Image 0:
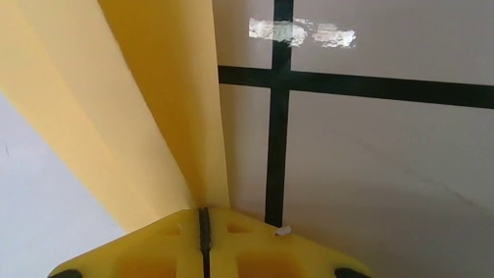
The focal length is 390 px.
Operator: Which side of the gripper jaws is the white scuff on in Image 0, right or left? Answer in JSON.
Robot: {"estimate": "right"}
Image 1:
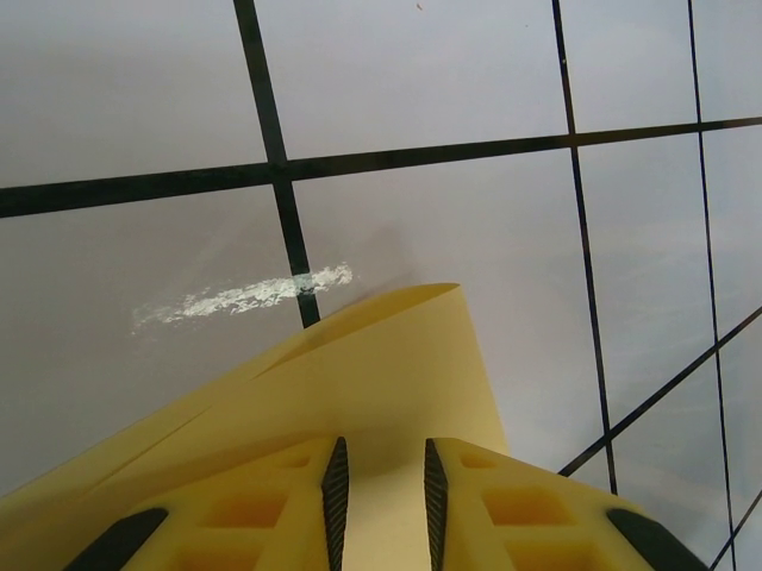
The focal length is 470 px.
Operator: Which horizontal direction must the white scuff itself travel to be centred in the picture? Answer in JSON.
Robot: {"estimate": "right"}
